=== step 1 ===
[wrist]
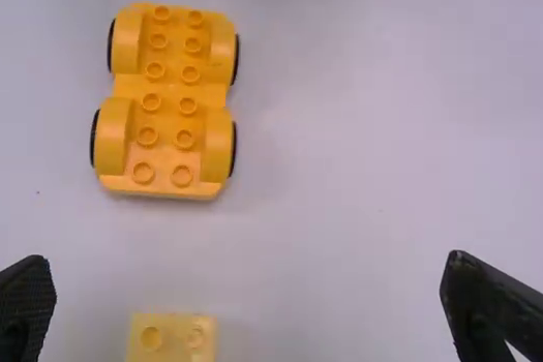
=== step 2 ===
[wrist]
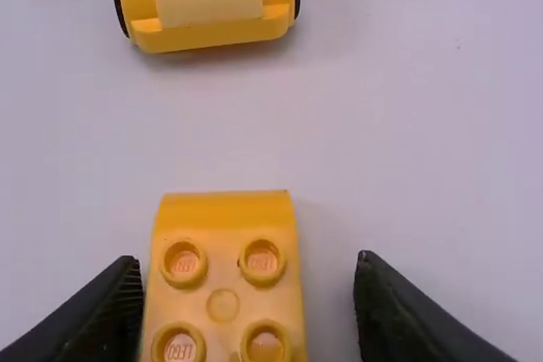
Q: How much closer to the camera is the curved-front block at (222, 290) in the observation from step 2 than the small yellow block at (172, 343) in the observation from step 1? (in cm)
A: 6.8 centimetres
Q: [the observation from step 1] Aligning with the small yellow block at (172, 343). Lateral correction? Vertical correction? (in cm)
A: left 2.7 centimetres; down 6.2 centimetres
